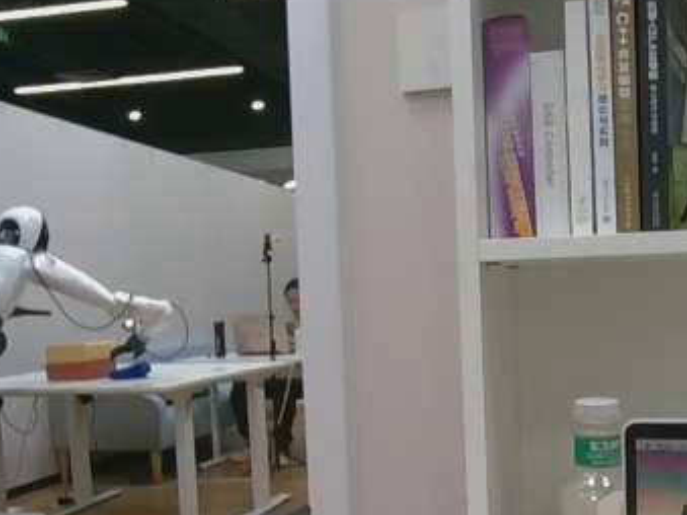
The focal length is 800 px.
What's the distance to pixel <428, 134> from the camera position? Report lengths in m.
The depth is 0.941 metres.
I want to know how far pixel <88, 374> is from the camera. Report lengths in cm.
343.5 centimetres.
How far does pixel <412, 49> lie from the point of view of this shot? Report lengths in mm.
Looks like 946 millimetres.
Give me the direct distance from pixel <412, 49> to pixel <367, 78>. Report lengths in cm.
Straight line: 6.3 centimetres.
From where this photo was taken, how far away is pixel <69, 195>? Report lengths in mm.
Somewhere near 5142 millimetres.
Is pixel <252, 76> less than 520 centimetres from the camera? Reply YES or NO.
NO.
